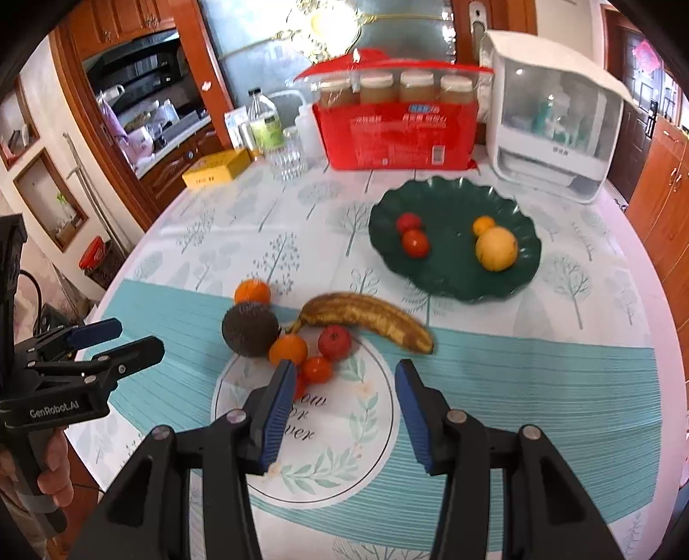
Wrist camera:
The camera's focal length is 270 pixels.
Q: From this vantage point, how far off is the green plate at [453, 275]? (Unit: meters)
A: 0.299m
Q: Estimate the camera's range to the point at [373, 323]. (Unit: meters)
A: 0.255m
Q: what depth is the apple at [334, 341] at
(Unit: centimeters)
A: 25.1cm
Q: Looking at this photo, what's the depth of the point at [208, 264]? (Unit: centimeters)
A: 39.9cm
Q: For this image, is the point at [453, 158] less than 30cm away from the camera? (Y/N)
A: N
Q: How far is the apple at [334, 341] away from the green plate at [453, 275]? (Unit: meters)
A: 0.161m
